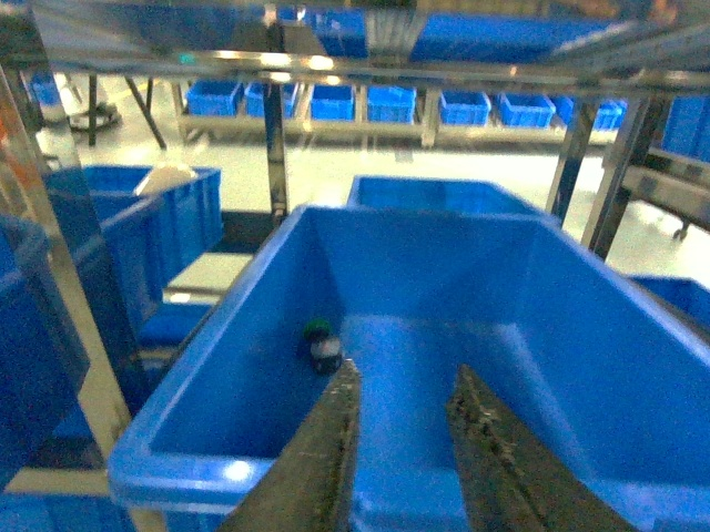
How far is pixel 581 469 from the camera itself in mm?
438

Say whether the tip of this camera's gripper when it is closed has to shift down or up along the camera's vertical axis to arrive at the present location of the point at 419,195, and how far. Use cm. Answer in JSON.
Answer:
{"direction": "up", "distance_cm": 21.4}

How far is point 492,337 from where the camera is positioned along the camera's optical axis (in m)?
0.651

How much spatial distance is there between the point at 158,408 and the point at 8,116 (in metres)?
0.176

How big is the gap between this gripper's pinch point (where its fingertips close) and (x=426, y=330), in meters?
0.566

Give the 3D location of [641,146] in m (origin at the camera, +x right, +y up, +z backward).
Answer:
(0.584, 0.271, -0.923)

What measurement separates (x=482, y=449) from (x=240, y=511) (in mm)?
42

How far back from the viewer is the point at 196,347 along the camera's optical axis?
11.35 inches

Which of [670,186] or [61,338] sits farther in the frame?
[670,186]

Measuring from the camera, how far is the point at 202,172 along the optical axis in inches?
40.04

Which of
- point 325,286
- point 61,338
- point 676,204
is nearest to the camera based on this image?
point 61,338

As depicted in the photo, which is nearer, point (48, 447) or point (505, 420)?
point (505, 420)

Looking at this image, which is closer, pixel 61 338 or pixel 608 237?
pixel 61 338

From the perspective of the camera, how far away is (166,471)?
7.80 inches

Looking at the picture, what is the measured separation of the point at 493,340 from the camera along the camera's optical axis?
0.643 meters

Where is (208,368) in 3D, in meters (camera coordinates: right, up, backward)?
(-0.098, -0.059, -0.279)

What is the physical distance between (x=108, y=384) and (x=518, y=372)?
0.467m

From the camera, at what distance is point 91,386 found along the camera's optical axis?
1.129 feet

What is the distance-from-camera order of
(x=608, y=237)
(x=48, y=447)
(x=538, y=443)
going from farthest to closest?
(x=608, y=237), (x=48, y=447), (x=538, y=443)

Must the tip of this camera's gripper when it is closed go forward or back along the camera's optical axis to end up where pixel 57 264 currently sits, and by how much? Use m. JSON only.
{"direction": "forward", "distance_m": 0.186}

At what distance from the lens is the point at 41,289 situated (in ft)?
0.971

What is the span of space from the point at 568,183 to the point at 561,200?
0.041 m

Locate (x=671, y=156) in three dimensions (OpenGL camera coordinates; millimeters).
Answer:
(628, 242, -895)

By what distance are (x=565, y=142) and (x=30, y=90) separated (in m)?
1.002

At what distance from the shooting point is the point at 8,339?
0.365m

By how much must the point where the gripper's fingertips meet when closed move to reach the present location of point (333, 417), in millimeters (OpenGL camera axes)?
(-14, -2, 24)

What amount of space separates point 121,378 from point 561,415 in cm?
44.8
